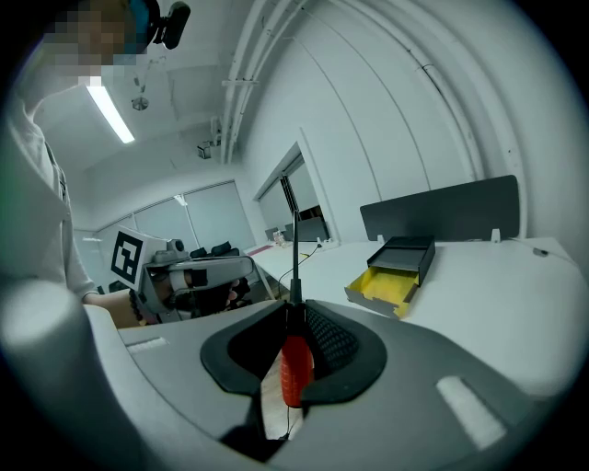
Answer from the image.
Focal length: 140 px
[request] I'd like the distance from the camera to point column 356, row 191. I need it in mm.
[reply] Around 939 millimeters
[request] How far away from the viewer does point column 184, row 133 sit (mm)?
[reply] Around 2287 millimeters
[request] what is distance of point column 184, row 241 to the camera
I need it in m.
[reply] Around 2.423 meters
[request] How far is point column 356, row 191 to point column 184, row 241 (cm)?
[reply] Around 316.2 centimeters
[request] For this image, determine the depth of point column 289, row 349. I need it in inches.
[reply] Around 3.9 inches
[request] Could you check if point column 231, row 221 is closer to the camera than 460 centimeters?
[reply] Yep
